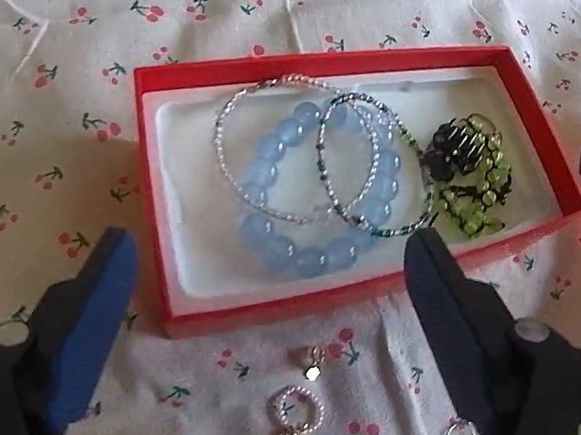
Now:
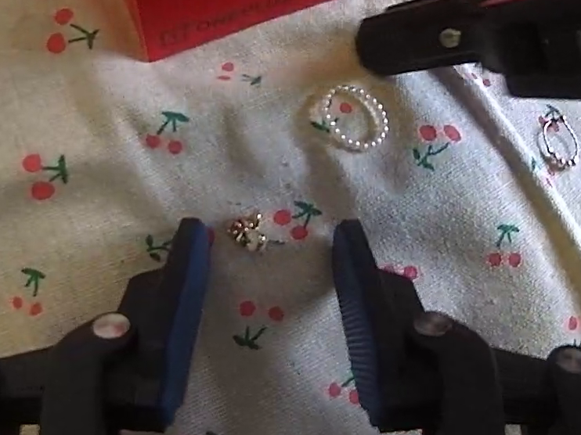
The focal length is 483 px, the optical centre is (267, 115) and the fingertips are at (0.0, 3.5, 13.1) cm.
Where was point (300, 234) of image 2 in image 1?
out of view
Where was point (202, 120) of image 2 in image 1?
[199, 396]
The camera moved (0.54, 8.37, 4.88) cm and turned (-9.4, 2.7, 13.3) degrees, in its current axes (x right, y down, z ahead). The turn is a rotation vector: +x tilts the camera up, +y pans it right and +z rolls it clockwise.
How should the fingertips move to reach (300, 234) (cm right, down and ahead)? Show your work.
Match in image 1: out of view, so can't triangulate
Depth ≈ 12.1 cm
Right of the camera = (x - centre x) × depth / focal length = (300 - 267) × 12.1 / 483 = 0.8 cm
Down from the camera = (y - centre y) × depth / focal length = (234 - 115) × 12.1 / 483 = 3.0 cm
From the fingertips = (right, down, depth) - fingertips = (0.8, 3.0, 12.1) - (0.0, 3.5, 13.1) = (0.8, -0.5, -1.0) cm
Between the fingers? yes
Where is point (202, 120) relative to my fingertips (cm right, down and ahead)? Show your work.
Match in image 1: (199, 396)
Lens distortion: too large to triangulate
Depth ≈ 12.9 cm
Right of the camera = (x - centre x) × depth / focal length = (202 - 267) × 12.9 / 483 = -1.7 cm
Down from the camera = (y - centre y) × depth / focal length = (120 - 115) × 12.9 / 483 = 0.1 cm
From the fingertips = (right, down, depth) - fingertips = (-1.7, 0.1, 12.9) - (0.0, 3.5, 13.1) = (-1.7, -3.4, -0.2) cm
Between the fingers? no
